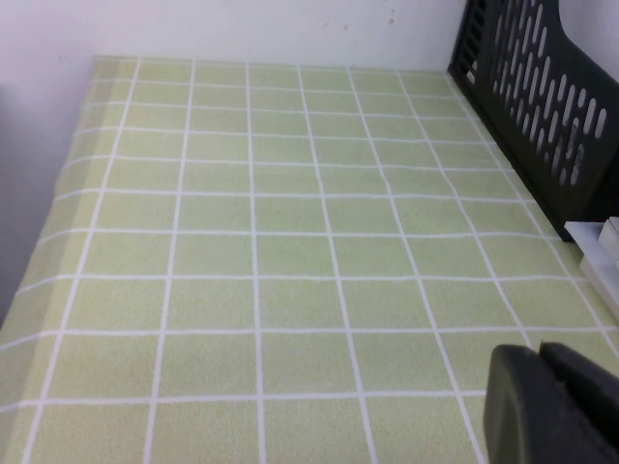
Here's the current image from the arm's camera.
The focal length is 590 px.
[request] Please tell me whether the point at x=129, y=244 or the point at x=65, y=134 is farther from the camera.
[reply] point at x=65, y=134
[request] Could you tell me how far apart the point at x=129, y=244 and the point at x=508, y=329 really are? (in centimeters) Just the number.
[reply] 22.5
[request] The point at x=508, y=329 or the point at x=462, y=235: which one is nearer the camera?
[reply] point at x=508, y=329
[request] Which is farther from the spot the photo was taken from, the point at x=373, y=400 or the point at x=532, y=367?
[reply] point at x=373, y=400
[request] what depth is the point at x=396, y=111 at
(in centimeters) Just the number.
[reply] 52.0
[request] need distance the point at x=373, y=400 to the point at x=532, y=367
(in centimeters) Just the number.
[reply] 19.4
